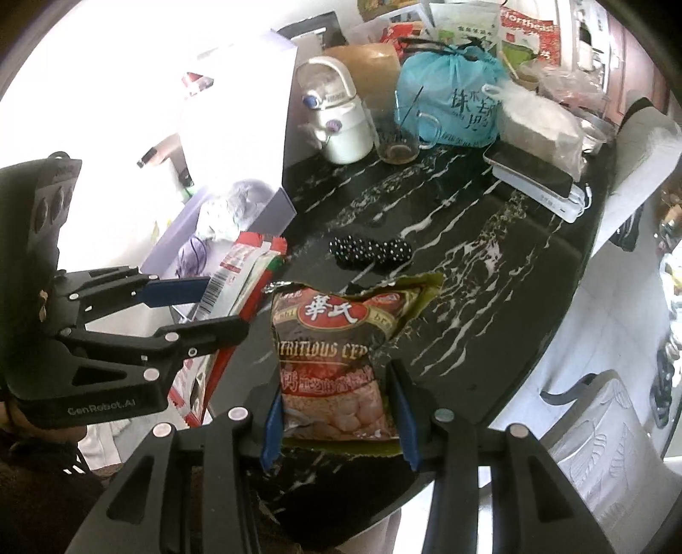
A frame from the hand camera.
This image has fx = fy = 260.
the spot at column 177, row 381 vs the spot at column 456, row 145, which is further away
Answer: spot at column 456, row 145
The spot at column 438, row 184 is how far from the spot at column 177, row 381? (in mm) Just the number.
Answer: 400
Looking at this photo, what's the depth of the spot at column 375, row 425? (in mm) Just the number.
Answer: 89
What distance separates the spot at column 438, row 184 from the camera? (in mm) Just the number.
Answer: 351
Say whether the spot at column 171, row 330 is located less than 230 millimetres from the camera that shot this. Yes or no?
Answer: Yes.
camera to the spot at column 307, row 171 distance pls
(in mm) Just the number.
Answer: 450
